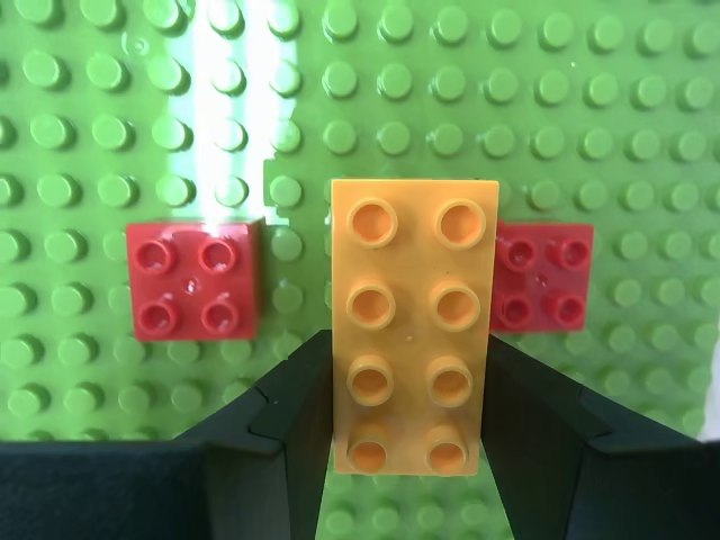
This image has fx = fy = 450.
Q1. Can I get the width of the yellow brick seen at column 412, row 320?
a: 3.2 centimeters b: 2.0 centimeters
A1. a

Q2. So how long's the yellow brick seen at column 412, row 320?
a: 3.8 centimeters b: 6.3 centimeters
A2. b

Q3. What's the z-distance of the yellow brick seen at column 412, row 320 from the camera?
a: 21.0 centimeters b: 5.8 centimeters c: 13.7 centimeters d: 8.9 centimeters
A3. d

